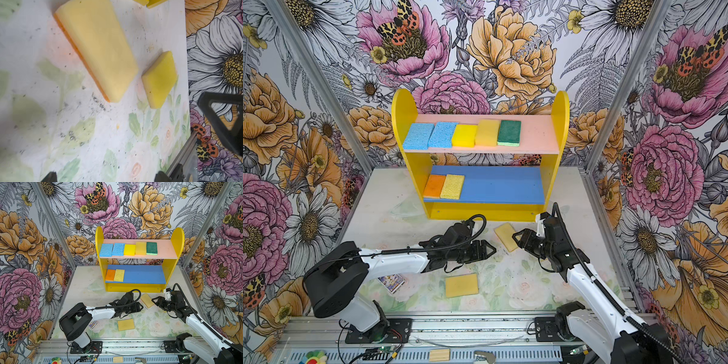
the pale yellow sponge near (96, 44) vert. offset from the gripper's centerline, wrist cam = 7cm up
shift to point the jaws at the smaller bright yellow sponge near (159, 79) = 11cm right, then 0cm up
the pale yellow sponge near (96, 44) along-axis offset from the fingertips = 11cm
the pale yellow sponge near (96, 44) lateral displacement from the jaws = 1cm left
